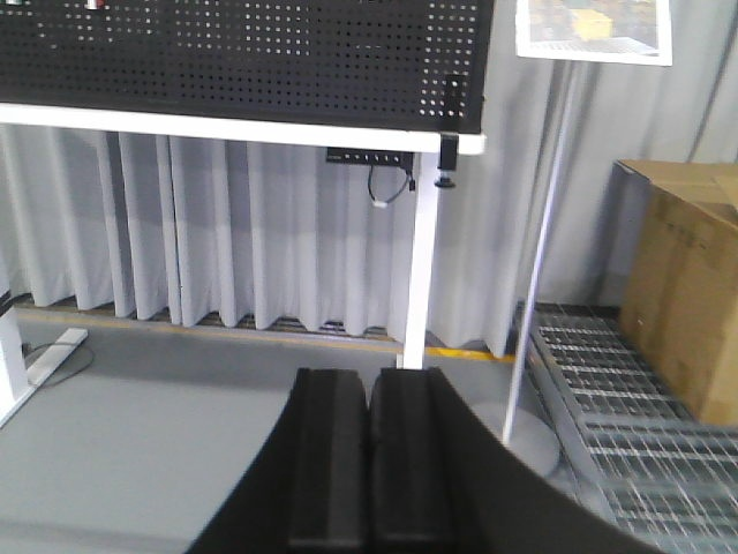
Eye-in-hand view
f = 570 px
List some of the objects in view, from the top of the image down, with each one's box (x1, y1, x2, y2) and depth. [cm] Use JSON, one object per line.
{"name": "black pegboard", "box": [0, 0, 494, 133], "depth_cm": 92.2}
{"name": "white curtain", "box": [0, 0, 738, 354], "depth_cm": 178.8}
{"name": "metal grate", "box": [530, 37, 658, 55], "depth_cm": 106.6}
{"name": "metal sign stand", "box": [503, 61, 583, 446], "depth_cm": 112.8}
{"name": "white desk", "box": [0, 103, 485, 387], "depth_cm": 94.0}
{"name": "black power strip", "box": [325, 148, 414, 173], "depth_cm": 97.9}
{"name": "cardboard box", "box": [620, 160, 738, 425], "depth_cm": 136.6}
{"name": "metal grate", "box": [537, 308, 691, 419], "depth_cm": 150.3}
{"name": "metal grate", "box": [583, 422, 738, 487], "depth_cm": 127.5}
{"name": "metal grate", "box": [604, 487, 738, 553], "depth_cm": 115.7}

